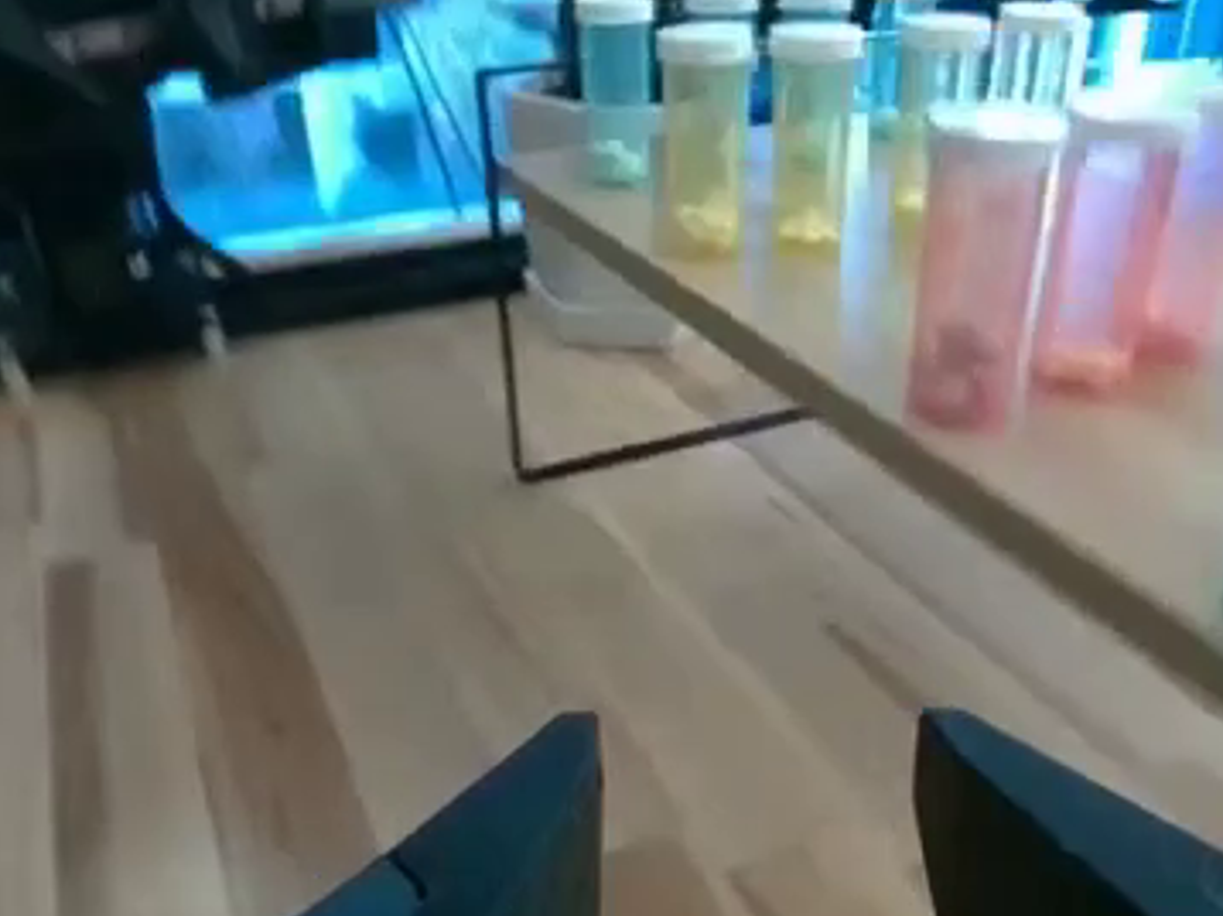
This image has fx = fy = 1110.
| closer: the white cap seen at (606,5) or the pink bottle seen at (1115,169) | pink bottle |
| the pink-red bottle seen at (995,141) grasp width (inches) | 0.9 |
| distance the pink-red bottle seen at (995,141) to the pink bottle seen at (1115,169) (inches) | 1.4 |
| the pink-red bottle seen at (995,141) overall length (inches) | 2.5 |
